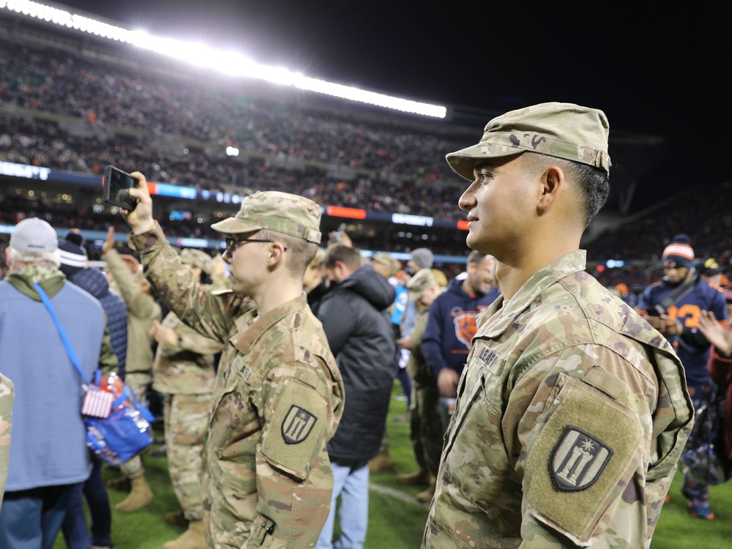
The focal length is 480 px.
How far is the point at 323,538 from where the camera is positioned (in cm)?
298

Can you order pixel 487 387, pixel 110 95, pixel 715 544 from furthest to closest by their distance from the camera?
pixel 110 95 > pixel 715 544 > pixel 487 387

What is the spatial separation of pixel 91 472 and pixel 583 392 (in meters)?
3.39

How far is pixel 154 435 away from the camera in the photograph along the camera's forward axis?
6.41 metres

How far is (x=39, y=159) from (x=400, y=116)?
2473cm

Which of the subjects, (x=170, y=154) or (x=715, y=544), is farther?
(x=170, y=154)

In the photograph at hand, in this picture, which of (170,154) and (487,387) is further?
(170,154)

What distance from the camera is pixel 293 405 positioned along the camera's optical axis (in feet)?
5.80

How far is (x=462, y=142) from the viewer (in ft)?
125

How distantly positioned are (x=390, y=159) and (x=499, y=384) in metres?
36.3

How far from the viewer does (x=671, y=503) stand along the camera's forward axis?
472cm

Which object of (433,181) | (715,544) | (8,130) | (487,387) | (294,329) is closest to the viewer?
(487,387)

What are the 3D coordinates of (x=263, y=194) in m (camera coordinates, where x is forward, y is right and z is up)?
(2.29, -0.49, 0.38)

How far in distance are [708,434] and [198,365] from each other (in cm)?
391

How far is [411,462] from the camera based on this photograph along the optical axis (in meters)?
5.81

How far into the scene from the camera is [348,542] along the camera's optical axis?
3234mm

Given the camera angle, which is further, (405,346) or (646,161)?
(646,161)

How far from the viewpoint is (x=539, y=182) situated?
118 centimetres

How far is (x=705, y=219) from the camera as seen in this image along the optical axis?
32.8 m

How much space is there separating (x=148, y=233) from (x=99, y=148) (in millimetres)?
28484

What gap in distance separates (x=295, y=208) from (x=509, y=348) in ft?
4.67

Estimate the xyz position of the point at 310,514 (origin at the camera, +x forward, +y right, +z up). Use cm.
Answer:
(179, -21, -90)

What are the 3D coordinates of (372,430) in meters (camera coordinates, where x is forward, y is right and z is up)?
(3.36, 0.05, -1.10)
